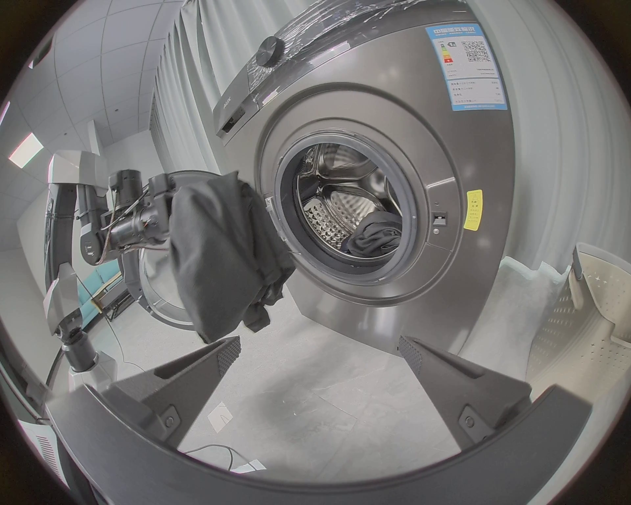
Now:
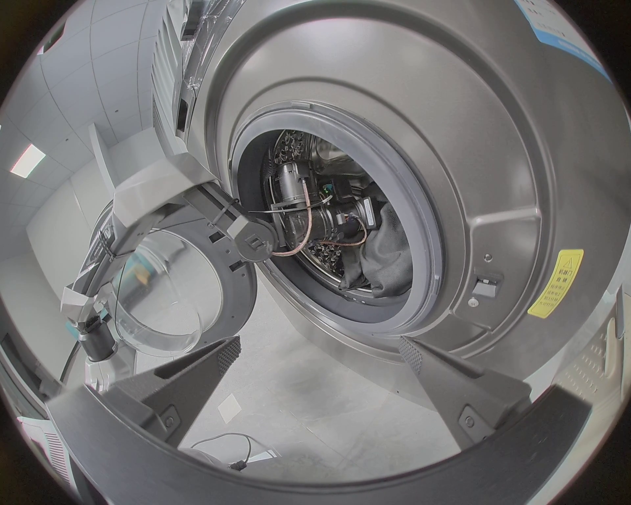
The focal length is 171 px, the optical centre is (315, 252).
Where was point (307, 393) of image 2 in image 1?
[313, 367]
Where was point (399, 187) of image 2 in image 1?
[394, 173]
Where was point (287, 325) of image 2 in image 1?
[288, 313]
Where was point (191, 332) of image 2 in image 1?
hidden
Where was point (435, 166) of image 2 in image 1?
[409, 164]
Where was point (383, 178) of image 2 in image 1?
[387, 169]
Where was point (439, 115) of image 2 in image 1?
[411, 144]
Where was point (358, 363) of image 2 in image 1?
[361, 327]
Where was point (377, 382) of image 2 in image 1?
[376, 349]
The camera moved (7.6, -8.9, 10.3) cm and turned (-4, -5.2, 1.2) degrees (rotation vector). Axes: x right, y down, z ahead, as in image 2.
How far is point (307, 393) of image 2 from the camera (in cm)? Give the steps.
In image 1: (313, 367)
Lens distortion: too large to triangulate
Depth ~ 46.1 cm
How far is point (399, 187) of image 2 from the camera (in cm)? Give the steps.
In image 1: (394, 173)
Lens distortion: too large to triangulate
Depth ~ 9.5 cm
